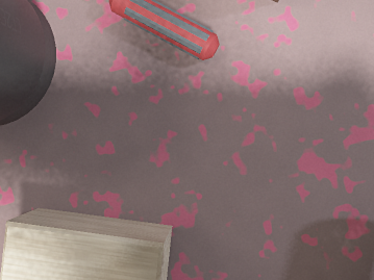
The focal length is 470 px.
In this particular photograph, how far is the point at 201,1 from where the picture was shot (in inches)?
8.45

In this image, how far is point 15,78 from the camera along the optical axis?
0.595 ft

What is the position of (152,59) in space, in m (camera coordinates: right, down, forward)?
(-0.016, -0.037, 0.216)

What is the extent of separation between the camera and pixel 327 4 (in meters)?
0.211

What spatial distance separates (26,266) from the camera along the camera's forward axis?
0.182 m

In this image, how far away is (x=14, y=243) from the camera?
0.182 m

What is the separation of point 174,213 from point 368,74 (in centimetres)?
10.5

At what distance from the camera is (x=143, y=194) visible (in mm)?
217

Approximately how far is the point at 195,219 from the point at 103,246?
0.051 metres

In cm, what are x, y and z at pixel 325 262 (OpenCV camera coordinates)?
(6.0, 5.4, 21.2)

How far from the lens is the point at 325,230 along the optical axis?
21.2cm

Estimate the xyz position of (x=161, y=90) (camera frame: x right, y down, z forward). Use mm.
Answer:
(-12, -23, 216)

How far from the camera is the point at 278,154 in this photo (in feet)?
0.699

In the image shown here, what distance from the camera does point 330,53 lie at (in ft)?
0.694
